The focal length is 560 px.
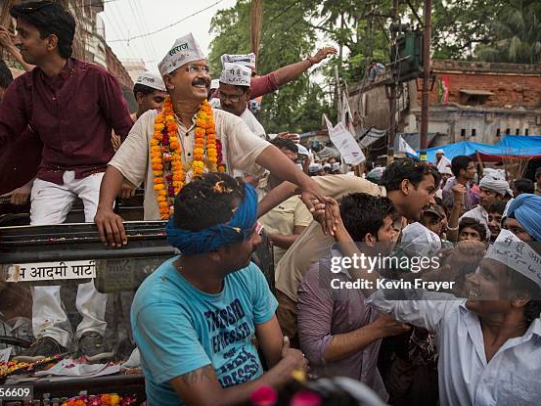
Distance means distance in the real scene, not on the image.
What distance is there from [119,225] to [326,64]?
101ft

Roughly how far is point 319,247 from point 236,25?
2917 cm

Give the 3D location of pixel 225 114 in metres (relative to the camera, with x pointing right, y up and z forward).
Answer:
(-0.27, 0.53, 3.36)

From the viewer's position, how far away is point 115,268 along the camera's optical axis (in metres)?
2.63

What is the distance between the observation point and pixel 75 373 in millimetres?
2570

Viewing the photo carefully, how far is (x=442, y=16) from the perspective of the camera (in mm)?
32691

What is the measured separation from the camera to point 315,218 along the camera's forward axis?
111 inches

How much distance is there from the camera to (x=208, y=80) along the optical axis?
3.36 meters

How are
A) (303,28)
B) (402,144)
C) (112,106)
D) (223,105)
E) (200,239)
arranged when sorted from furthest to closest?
(303,28)
(402,144)
(223,105)
(112,106)
(200,239)

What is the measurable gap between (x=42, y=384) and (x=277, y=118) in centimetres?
3448

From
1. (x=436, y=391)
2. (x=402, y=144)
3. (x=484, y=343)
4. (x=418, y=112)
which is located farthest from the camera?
(x=418, y=112)

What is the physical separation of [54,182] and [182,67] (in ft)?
3.51

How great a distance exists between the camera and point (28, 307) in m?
2.65

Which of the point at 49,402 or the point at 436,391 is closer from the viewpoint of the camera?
the point at 49,402

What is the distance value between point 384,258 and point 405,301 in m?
0.38

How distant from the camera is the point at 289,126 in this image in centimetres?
3664

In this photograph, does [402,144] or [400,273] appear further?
[402,144]

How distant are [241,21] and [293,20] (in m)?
2.90

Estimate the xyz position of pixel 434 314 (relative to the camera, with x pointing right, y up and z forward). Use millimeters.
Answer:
(725, -492, 2482)

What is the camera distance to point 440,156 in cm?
1339

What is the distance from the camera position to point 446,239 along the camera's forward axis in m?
5.42

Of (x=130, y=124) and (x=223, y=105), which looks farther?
(x=223, y=105)

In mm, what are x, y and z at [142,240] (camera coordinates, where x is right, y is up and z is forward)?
(-598, -173, 2614)
